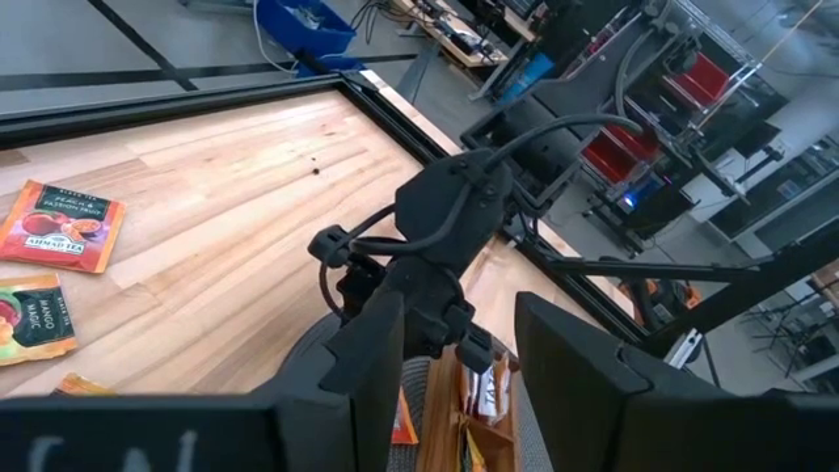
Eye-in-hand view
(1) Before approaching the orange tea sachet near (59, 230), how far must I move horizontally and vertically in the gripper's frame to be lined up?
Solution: left by 28.7 cm and down by 4.6 cm
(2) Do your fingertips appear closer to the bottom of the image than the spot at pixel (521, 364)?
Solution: no
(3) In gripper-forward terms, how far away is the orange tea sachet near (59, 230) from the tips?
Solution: 20.4 cm
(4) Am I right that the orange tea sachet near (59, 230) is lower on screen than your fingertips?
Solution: no
